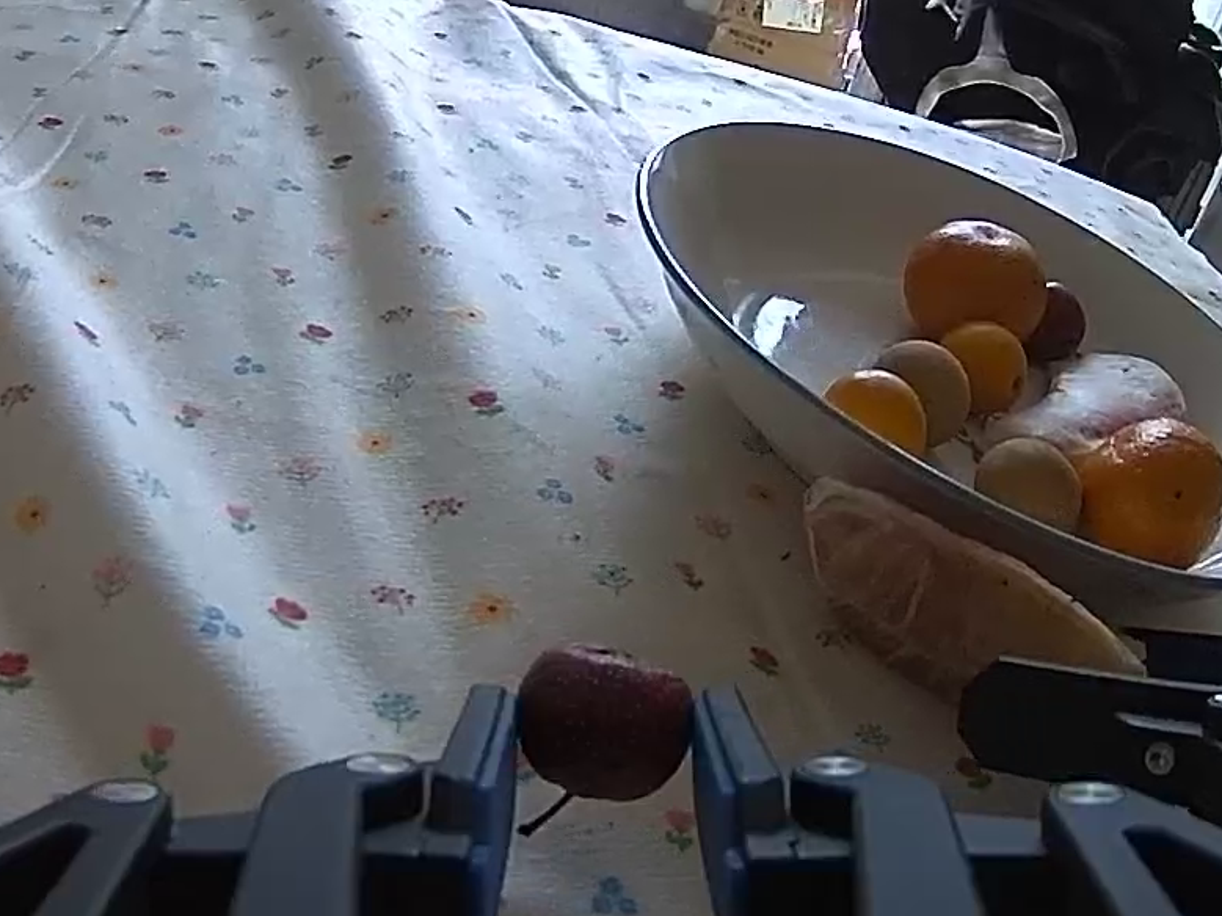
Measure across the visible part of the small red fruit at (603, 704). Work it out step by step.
True span ≈ 1.9 cm
Edges: (602, 649), (607, 801)
Apparent span = sqrt((607 - 602)^2 + (801 - 649)^2) = 152 px
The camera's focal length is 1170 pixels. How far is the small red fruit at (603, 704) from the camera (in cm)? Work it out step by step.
Depth = focal length * true span / apparent span = 1170 * 1.9 / 152 = 14.6 cm
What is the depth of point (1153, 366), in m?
0.330
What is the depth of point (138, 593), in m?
0.178
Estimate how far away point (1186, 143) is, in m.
1.149
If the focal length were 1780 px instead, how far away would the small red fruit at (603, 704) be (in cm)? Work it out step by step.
Depth = focal length * true span / apparent span = 1780 * 1.9 / 152 = 22.2 cm
